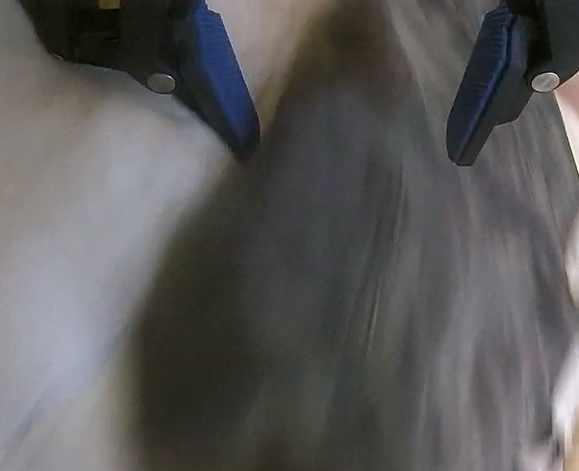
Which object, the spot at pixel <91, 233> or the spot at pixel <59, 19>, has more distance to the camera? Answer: the spot at pixel <91, 233>
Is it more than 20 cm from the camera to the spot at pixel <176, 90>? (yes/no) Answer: no
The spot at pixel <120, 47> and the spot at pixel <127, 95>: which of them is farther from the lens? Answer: the spot at pixel <127, 95>
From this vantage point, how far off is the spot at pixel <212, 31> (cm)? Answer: 7.5 cm
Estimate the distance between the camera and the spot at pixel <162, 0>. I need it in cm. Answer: 5.9 cm
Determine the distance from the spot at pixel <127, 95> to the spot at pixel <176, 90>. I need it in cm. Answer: 1.8 cm
